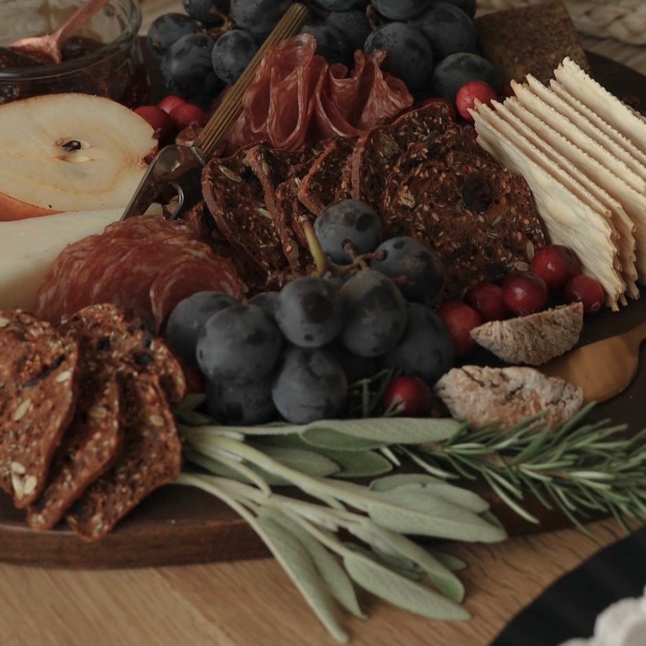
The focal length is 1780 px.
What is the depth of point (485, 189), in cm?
63.6
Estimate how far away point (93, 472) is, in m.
0.53
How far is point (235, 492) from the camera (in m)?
0.55
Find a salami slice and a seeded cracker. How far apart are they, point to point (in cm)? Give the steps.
Salami slice: pixel (126, 270), depth ≈ 59.9 cm
Seeded cracker: pixel (137, 424), depth ≈ 54.2 cm
Offset in the image plane ≈ 4.8 cm
Depth offset = 59.9 − 54.2 = 5.7 cm
Straight-line distance = √(offset in the image plane² + depth offset²) = √(4.8² + 5.7²) = 7.5 cm
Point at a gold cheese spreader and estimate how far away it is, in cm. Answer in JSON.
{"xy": [193, 157], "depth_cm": 66.2}
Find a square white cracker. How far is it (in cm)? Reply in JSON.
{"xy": [600, 173], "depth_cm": 62.4}
